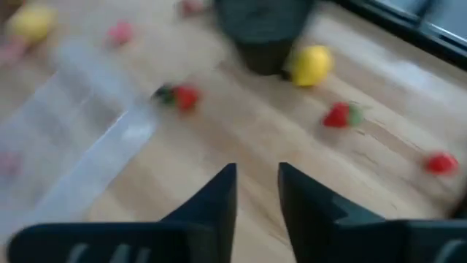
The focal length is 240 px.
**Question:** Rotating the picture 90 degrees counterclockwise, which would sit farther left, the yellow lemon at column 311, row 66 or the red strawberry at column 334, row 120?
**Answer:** the yellow lemon

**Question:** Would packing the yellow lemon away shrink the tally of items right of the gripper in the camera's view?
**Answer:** yes

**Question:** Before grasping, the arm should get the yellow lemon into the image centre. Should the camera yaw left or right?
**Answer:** right

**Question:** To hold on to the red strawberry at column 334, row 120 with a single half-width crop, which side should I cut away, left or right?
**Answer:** left

